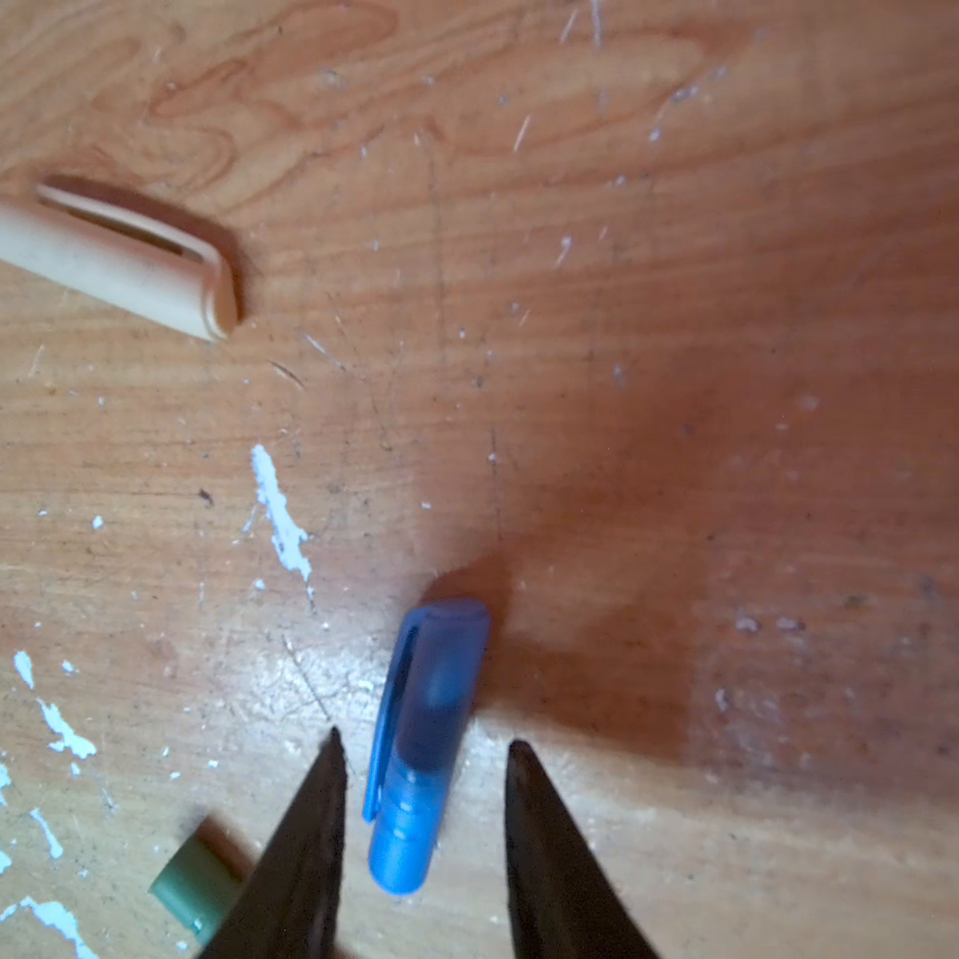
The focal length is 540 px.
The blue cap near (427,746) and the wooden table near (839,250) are 10.2 centimeters apart.
